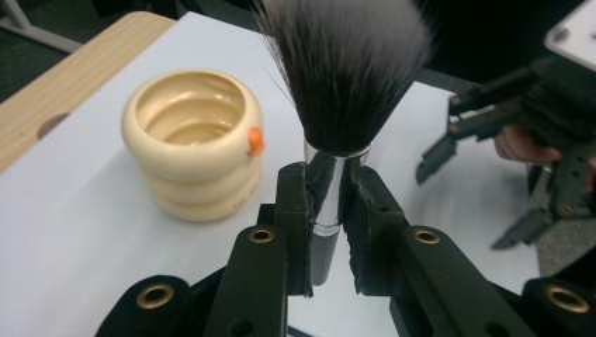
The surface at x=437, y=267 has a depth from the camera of 6 centimetres.
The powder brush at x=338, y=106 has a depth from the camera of 7 centimetres.
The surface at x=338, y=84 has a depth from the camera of 7 centimetres.
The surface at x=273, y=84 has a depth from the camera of 39 centimetres.
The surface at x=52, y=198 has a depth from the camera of 27 centimetres.
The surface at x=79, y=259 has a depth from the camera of 24 centimetres.
